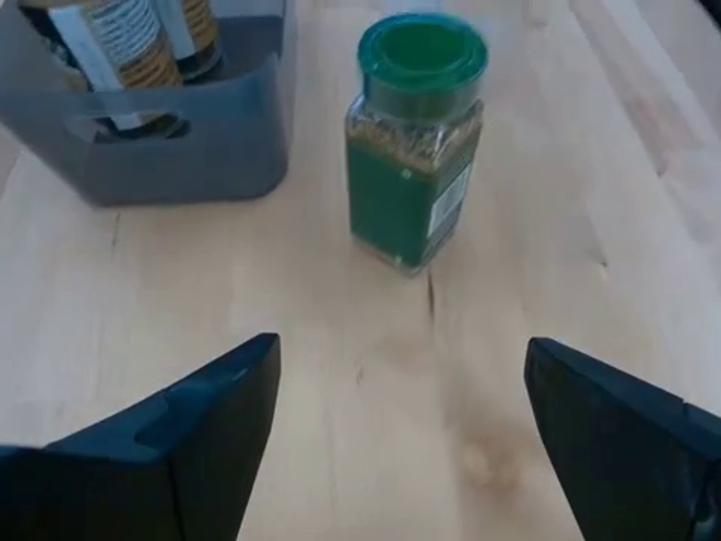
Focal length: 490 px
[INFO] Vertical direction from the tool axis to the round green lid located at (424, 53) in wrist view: Up
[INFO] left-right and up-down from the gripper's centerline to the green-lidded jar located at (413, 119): Right 0.010 m, up 0.049 m
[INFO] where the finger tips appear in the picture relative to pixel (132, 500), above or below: Above
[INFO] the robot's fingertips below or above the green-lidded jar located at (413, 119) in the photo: Below
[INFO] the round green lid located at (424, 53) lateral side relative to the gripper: Right
